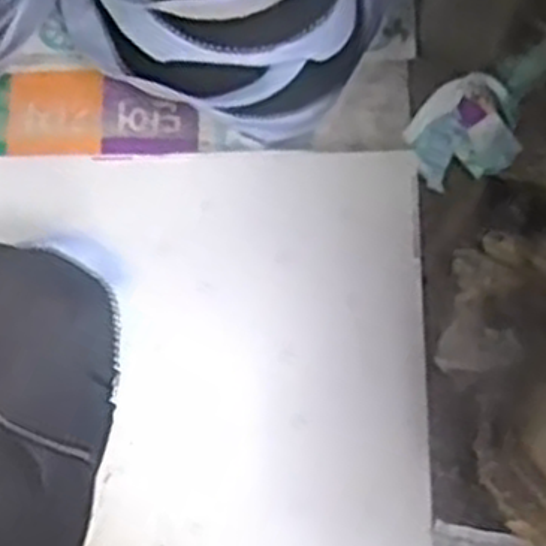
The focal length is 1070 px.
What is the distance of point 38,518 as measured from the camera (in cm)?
60.4

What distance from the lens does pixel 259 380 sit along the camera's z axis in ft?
2.431

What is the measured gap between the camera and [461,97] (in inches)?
30.32

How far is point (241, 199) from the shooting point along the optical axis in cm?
79.2

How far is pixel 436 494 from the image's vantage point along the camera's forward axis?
71.3 centimetres

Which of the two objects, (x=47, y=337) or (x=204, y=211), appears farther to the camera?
(x=204, y=211)

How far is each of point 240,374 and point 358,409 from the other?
0.280ft

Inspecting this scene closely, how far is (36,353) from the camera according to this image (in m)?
0.625

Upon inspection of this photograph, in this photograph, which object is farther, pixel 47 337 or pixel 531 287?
pixel 531 287

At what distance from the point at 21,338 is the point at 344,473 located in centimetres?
23.9

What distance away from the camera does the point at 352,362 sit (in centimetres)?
74.7

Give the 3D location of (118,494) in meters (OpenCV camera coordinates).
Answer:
(-0.105, 0.150, 0.712)

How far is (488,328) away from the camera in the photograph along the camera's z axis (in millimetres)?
768

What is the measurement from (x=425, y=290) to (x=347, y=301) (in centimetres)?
5.8

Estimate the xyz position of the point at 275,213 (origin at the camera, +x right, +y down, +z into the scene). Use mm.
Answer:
(2, -43, 784)

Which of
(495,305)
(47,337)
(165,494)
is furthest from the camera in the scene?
(495,305)

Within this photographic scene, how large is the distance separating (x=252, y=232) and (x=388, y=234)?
0.322 feet

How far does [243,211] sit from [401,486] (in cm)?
22.9

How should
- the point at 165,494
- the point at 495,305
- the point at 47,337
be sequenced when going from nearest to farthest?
the point at 47,337
the point at 165,494
the point at 495,305

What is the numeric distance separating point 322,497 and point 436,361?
12.6 centimetres

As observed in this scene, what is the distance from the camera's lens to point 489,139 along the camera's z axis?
2.572ft

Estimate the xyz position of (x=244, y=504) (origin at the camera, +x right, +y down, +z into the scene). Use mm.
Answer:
(-19, 156, 710)
